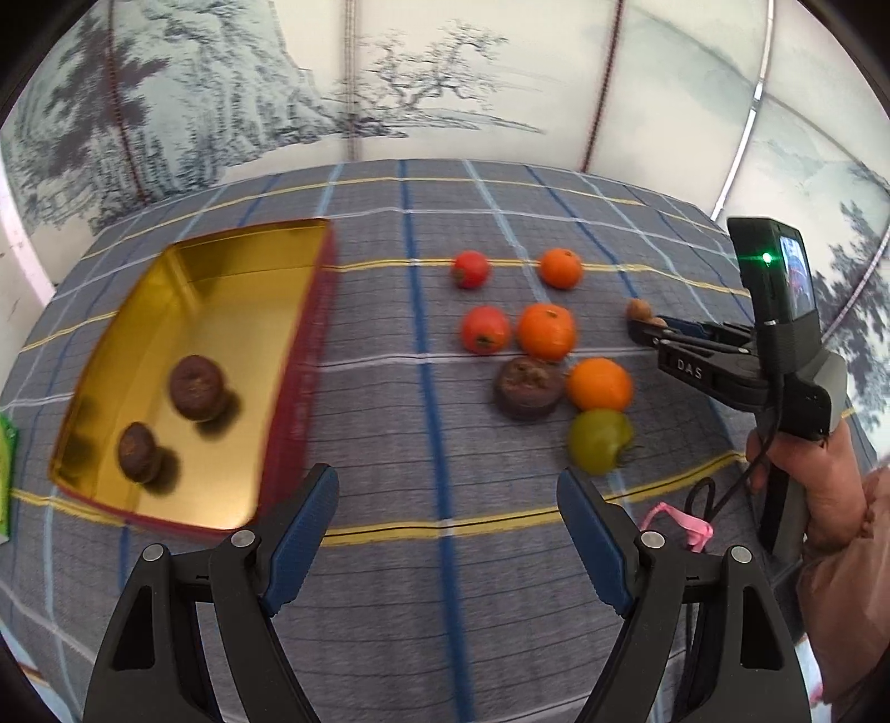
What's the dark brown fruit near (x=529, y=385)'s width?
Approx. 3.8 centimetres
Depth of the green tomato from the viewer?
Approx. 16.5 centimetres
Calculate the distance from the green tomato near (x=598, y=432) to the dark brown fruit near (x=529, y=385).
Approx. 4.7 centimetres
